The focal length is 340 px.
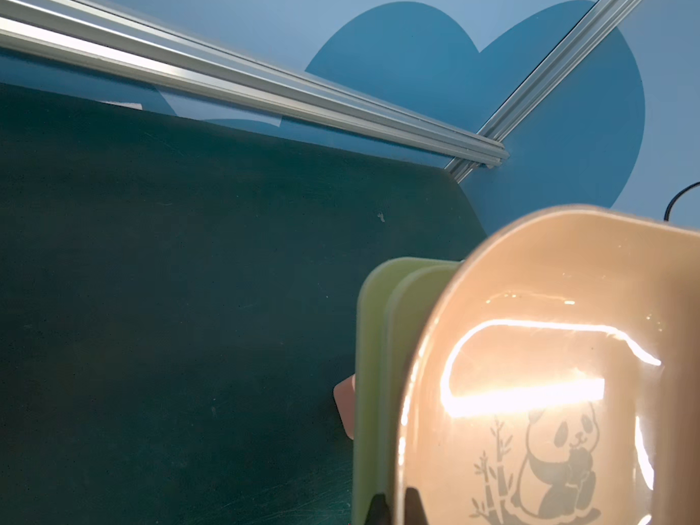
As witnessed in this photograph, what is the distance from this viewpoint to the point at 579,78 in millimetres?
543

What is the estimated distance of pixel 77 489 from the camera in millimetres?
190

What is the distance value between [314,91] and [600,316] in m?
0.346

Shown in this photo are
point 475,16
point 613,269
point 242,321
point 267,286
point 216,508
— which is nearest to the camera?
point 613,269

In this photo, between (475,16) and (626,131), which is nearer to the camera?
(475,16)

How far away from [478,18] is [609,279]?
0.436 metres

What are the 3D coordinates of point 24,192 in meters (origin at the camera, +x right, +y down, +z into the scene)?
(-0.207, -0.040, 0.256)

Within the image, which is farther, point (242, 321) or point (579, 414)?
point (242, 321)

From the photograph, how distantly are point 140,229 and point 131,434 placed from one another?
139mm

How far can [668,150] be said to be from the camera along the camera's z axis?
0.466 metres

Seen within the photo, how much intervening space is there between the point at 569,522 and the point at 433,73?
1.615ft

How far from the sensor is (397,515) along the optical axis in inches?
2.80

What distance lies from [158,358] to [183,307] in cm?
3.9

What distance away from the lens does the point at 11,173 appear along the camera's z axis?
0.258 m

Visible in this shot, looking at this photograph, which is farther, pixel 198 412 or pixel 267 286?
pixel 267 286

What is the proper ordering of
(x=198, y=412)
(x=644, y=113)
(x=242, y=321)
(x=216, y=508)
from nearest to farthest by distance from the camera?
(x=216, y=508) < (x=198, y=412) < (x=242, y=321) < (x=644, y=113)

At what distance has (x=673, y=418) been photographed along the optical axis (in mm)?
130

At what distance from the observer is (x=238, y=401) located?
0.824 feet

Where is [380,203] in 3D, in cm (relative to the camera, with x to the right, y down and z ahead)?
(4.4, -7.1, 47.3)

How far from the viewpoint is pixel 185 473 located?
21.5 cm

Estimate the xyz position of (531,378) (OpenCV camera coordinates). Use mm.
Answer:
(71, 43, 123)

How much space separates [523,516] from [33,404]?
0.250 m

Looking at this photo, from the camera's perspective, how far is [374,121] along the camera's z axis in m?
0.450
